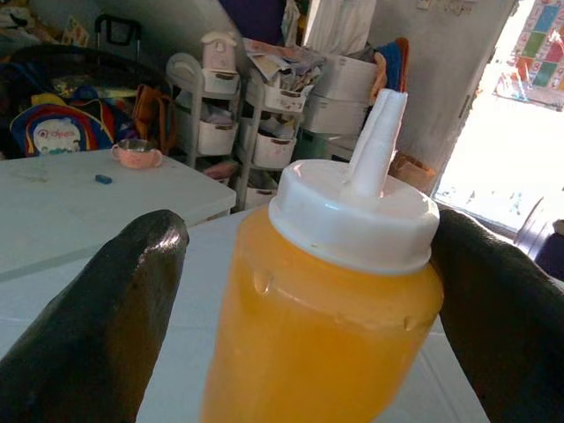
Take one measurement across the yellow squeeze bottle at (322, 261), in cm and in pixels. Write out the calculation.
Real size ≈ 4.5 cm
Opposite edges: (236, 244), (441, 286)
Apparent size = √((441 − 236)² + (286 − 244)²) = 209 px
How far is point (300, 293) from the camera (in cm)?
6.6
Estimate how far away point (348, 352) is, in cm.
7.1
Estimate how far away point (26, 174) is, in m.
0.966
